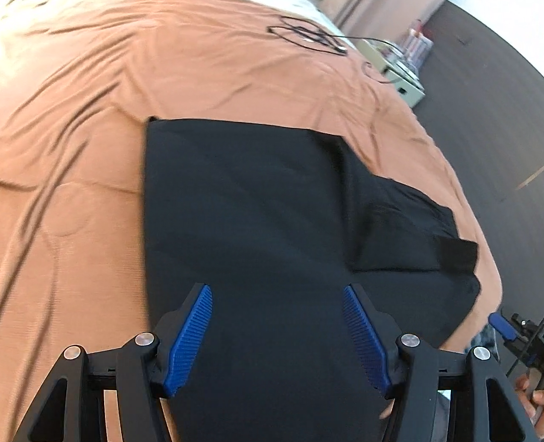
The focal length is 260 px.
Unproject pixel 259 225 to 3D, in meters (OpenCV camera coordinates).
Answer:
(-0.010, 0.004, 0.215)

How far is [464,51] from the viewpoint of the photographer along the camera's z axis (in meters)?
1.053

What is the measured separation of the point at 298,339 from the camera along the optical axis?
0.580ft

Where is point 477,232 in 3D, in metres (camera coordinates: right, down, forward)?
(0.573, 0.034, 0.568)

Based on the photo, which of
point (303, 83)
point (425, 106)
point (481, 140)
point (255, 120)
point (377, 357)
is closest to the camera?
point (377, 357)

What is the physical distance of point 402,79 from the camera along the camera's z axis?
1.272 m

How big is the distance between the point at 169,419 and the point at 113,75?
1.199 ft

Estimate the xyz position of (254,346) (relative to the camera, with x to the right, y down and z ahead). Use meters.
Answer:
(-0.012, 0.085, 0.165)

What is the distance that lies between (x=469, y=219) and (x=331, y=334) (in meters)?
0.622

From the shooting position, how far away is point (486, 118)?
40.72 inches

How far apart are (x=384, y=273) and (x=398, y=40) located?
5.869ft

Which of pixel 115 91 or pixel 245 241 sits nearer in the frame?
pixel 245 241

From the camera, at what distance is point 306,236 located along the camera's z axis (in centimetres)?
22.9

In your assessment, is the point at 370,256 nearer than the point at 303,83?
Yes

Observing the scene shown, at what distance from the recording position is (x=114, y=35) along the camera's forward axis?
0.274m

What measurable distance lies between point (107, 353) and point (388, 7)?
1.858 metres

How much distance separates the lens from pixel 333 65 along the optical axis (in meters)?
0.541

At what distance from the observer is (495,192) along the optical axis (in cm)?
104.7

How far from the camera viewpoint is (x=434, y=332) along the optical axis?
9.83 inches

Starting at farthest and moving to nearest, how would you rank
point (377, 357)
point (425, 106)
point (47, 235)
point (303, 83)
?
point (425, 106)
point (303, 83)
point (47, 235)
point (377, 357)

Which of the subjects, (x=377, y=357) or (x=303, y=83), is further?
(x=303, y=83)

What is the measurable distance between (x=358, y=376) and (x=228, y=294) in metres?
0.126

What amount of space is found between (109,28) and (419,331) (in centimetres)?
61.3
